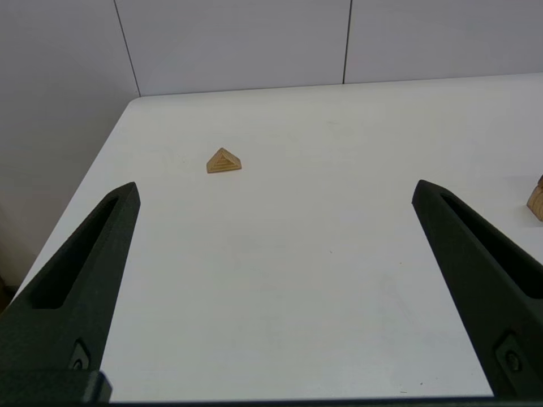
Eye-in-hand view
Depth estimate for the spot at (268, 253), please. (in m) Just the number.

0.387

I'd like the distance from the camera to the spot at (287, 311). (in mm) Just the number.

332

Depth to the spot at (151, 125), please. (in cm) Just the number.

61.6

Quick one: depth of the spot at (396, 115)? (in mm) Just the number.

613

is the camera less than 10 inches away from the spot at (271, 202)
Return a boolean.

False

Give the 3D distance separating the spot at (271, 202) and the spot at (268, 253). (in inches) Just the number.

3.3

